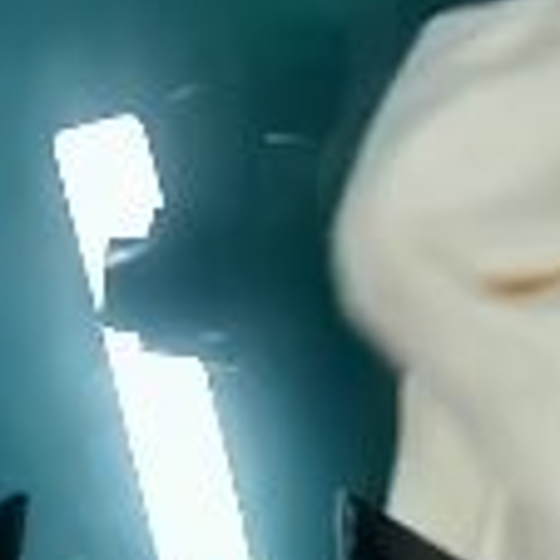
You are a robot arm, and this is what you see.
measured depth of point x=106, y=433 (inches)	11.5
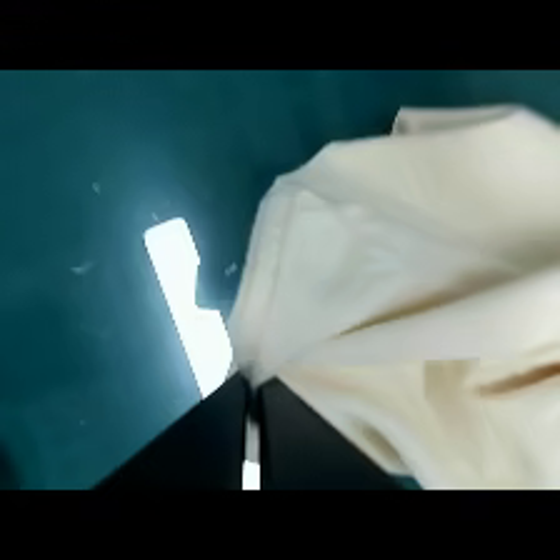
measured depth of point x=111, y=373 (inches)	13.3
